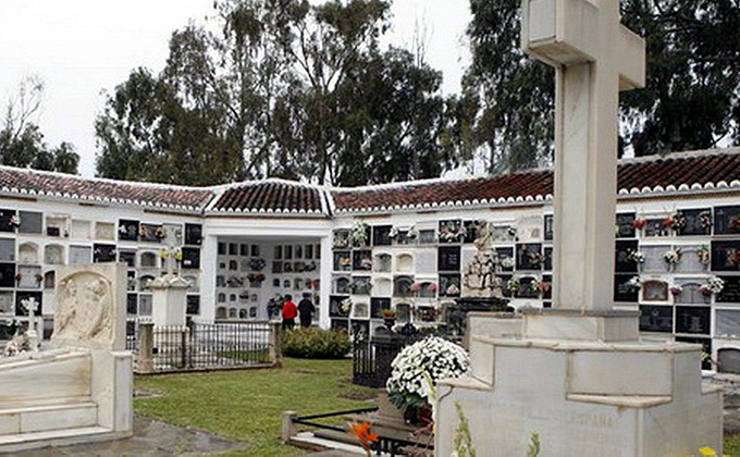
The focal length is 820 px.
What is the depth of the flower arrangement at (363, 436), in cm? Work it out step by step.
Endpoints: (350, 422), (373, 455)
Physical size ≈ 18.3 cm
Size in the image = √((373 - 350)² + (455 - 422)²) = 40 px
Depth = focal length · physical size / size in the image = 820 · 18.3 / 40 = 375.1 cm
